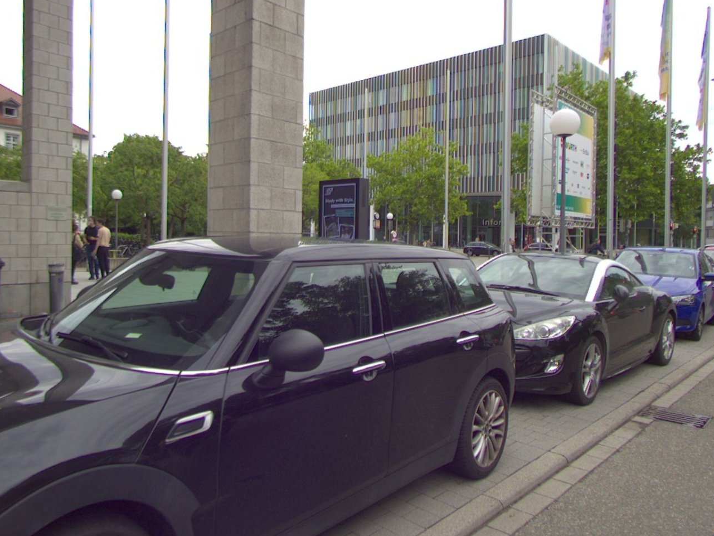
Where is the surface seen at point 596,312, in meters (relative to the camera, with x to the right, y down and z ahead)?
(2.27, 0.39, 5.55)

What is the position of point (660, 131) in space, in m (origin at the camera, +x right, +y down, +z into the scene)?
(17.69, -7.77, 34.10)

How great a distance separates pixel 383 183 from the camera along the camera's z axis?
145 ft

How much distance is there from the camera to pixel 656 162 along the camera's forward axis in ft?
107

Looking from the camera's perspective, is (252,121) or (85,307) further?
(252,121)

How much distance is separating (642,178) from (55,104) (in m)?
32.9

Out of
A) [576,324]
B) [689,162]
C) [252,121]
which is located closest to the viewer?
[252,121]

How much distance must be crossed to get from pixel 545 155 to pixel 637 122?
21.3m

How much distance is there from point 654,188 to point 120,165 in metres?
28.1

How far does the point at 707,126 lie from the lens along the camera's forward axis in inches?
845

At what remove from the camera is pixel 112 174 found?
25428 mm

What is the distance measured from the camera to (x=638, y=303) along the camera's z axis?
649cm

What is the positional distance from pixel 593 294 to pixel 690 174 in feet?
104

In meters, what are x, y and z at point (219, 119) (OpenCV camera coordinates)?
(-1.29, -1.34, 5.02)

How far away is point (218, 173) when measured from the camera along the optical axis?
16.6 feet

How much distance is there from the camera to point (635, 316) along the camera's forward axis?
636 cm

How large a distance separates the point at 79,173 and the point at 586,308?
23.6 metres

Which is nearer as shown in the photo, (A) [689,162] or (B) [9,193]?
(B) [9,193]

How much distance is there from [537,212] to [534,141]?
1877mm

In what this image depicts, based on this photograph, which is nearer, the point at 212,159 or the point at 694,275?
the point at 212,159

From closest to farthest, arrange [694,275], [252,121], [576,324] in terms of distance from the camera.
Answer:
[252,121] → [576,324] → [694,275]

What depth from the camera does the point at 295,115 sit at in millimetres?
5105

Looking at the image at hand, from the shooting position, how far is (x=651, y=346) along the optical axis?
297 inches
